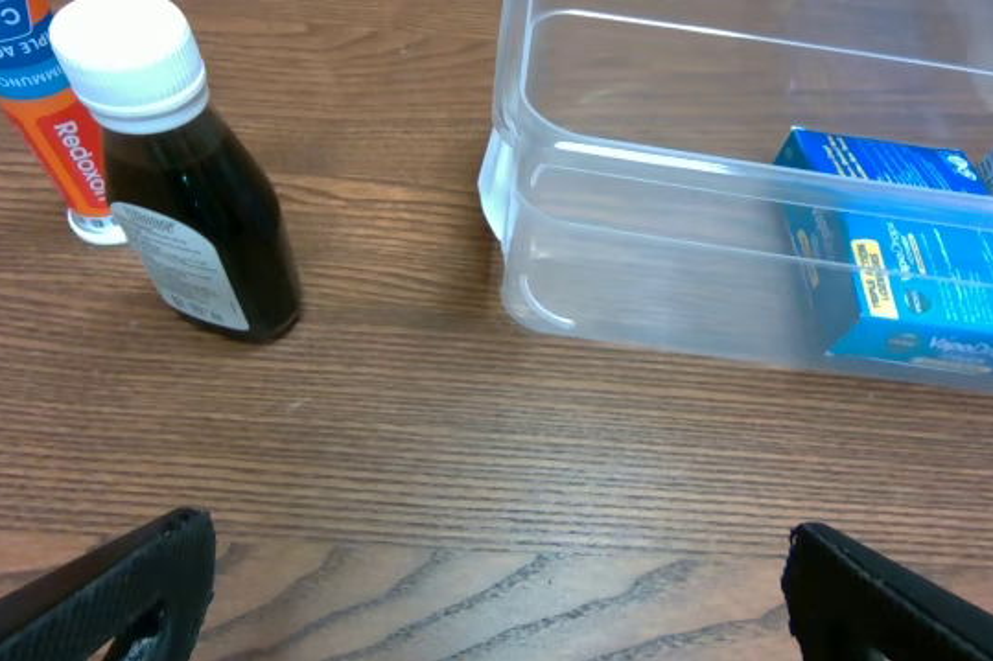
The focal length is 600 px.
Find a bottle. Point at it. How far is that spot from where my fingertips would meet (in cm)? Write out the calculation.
Where the fingertips would meet: at (493, 545), depth ≈ 9.5 cm
Bottle: at (190, 194), depth ≈ 16.3 cm
Forward = object depth − fingertip depth = 16.3 − 9.5 = 6.8 cm
Right of the fingertips ≈ -8.3 cm
Down from the fingertips ≈ -7.2 cm
Total distance = √(forward² + right² + down²) = √(6.8² + (-8.3)² + (-7.2)²) = 12.9 cm
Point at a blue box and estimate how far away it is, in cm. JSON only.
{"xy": [923, 321], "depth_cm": 19.7}
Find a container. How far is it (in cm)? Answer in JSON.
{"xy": [656, 91], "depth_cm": 33.4}
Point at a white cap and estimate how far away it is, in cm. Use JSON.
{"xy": [124, 45], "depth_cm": 13.6}
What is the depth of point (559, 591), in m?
0.184
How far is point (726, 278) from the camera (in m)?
0.198
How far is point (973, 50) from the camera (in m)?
0.397
